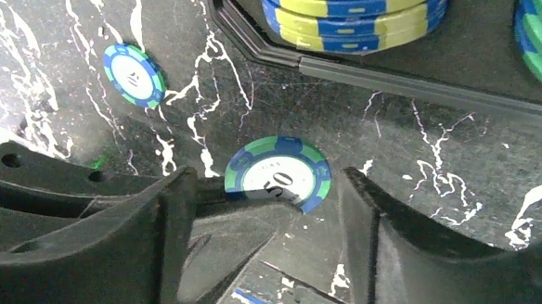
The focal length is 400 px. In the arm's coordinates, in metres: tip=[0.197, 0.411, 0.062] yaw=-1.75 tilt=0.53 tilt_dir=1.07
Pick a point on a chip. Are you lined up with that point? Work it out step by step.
Chip: at (278, 168)
Going straight down, the gripper lands at: (265, 175)
Gap right in the picture ≈ 0.005 m
Gap up in the picture ≈ 0.005 m
Picture right, in the arm's axes = (cos(yaw), sin(yaw)) = (cos(-1.75), sin(-1.75)) = (-0.178, -0.984)
Picture up, in the arm's axes = (-sin(yaw), cos(yaw)) = (0.984, -0.178)
Move = gap right × picture right + gap up × picture up = 0.005 × (-0.178, -0.984) + 0.005 × (0.984, -0.178) = (0.004, -0.006) m
New position = tip + move = (0.197, 0.411) + (0.004, -0.006) = (0.201, 0.405) m
Distance to move = √(0.004² + (-0.006)²) = 0.007 m
Lined up (within 0.02 m)? 0.007 < 0.02, so yes
